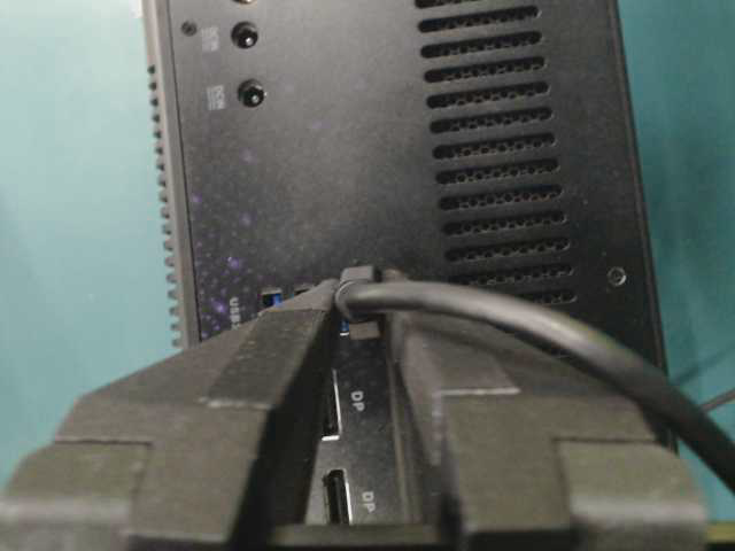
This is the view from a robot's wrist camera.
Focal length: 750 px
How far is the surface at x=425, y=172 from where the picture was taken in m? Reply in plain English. Looks like 0.183 m.
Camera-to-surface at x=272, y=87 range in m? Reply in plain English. About 0.187 m.
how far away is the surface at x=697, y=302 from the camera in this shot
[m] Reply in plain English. 0.352 m from the camera.
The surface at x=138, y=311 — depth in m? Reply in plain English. The depth is 0.369 m.
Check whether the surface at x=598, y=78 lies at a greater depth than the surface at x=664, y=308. no
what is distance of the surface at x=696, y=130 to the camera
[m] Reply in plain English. That's 0.353 m.
